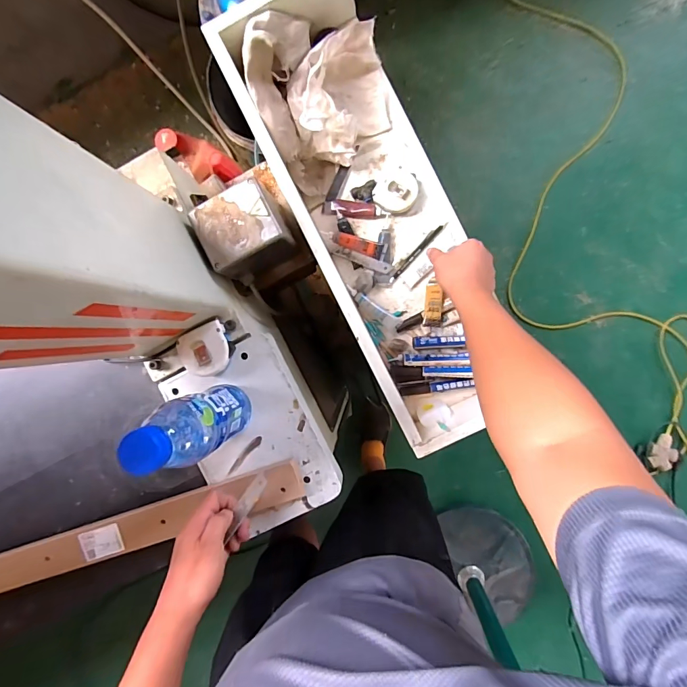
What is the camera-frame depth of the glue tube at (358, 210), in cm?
64.7
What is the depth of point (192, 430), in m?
0.41
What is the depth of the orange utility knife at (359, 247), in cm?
63.6
